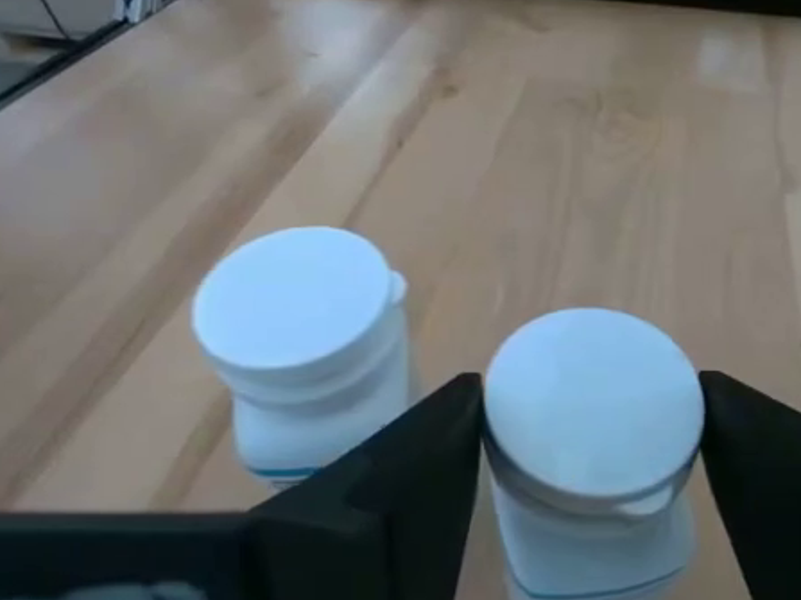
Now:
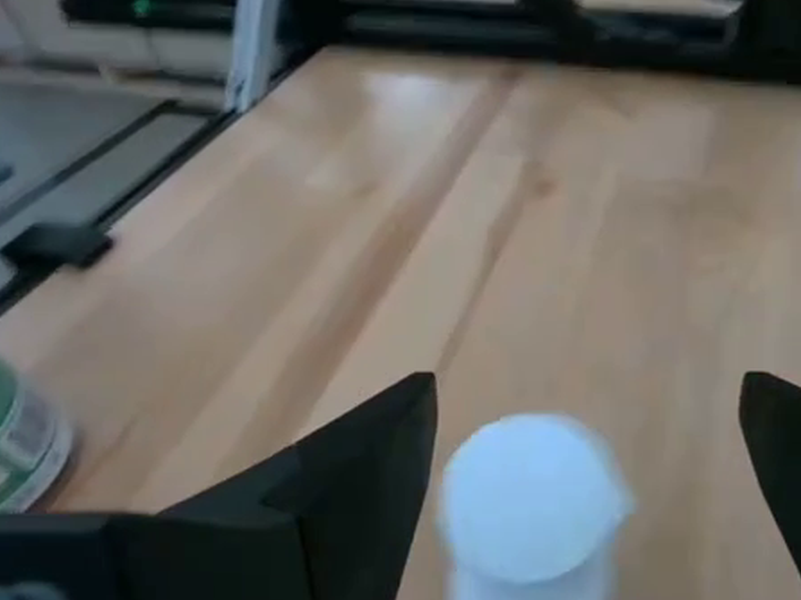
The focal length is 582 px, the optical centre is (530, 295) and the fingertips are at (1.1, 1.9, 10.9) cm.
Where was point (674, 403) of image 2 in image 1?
[572, 271]
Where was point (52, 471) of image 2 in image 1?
out of view
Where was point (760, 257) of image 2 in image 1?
[659, 143]
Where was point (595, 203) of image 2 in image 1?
[503, 103]
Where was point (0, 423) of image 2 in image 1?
out of view
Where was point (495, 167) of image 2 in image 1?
[402, 73]
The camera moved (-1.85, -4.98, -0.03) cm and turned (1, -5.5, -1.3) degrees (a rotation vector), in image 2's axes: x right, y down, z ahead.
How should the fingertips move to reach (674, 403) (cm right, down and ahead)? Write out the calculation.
Same point in image 1: (572, 271)
Lens distortion: small
Corrected for the turn = (572, 271) rotated by (-1, 5.5, 1.3) degrees = (629, 283)
Shift in y = 283 - 403 = -120 px
Pixels from centre = 283 - 295 = -12 px
Depth = (focal length × move down - pixels from centre × move ahead) / shift = (582 × (-4.98) - (-12) × (-0.03)) / (-120) = (-2898.36 - 0.36) / (-120) = -2898.72 / (-120) = 24.2 cm
Right of the camera = (x - centre x) × depth / focal length = (674 - 530) × 24.2 / 582 = 6.0 cm
Down from the camera = (y - centre y) × depth / focal length = (403 - 295) × 24.2 / 582 = 4.5 cm
From the fingertips = (right, down, depth) - fingertips = (6.0, 4.5, 24.2) - (1.1, 1.9, 10.9) = (4.9, 2.6, 13.3) cm
Between the fingers? no
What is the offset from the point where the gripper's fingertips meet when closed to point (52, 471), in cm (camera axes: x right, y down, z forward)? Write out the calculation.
Same point in image 1: out of view, so can't triangulate
Depth by eye ≈ 21.3 cm
Right of the camera ≈ -17.7 cm
Down from the camera ≈ 6.6 cm
From the fingertips = (right, down, depth) - fingertips = (-17.7, 6.6, 21.3) - (1.1, 1.9, 10.9) = (-18.8, 4.7, 10.4) cm
Between the fingers? no
